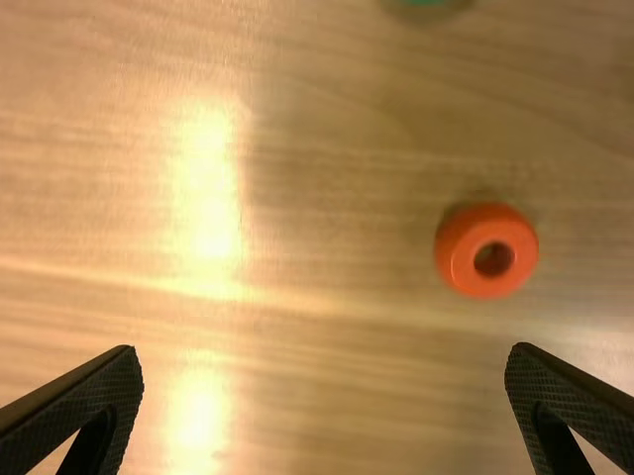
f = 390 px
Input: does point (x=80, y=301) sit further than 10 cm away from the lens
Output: Yes.
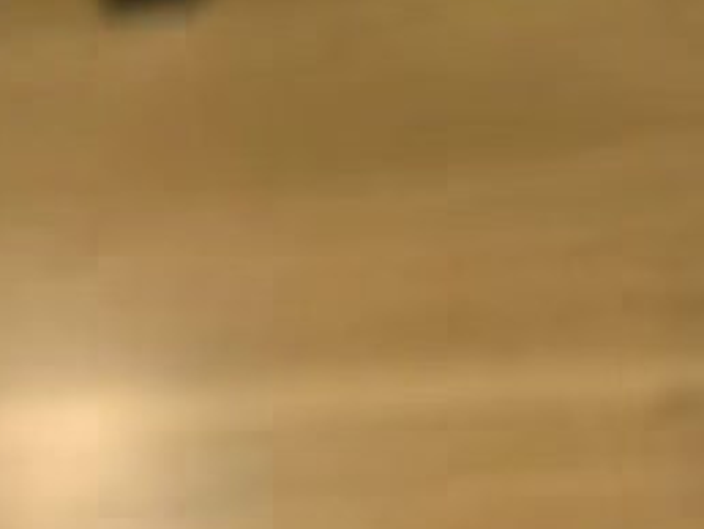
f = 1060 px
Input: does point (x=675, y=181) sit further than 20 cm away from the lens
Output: Yes.
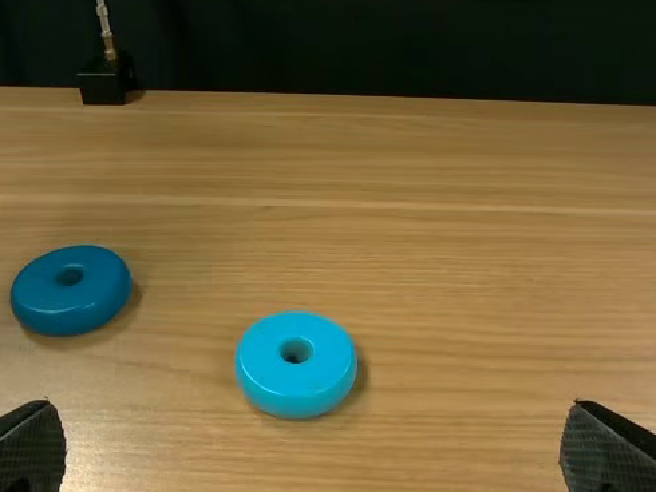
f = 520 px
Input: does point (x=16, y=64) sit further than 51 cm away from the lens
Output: Yes.
